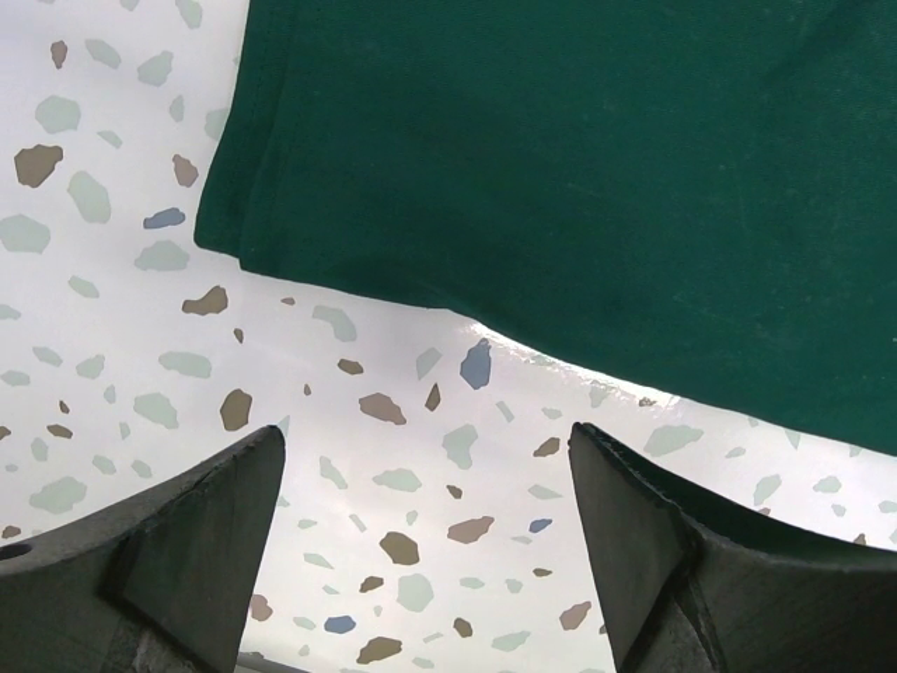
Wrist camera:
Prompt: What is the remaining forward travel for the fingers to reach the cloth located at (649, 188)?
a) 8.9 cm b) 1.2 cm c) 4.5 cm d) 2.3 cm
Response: a

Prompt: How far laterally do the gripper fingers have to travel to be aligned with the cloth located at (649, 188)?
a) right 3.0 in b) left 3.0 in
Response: a

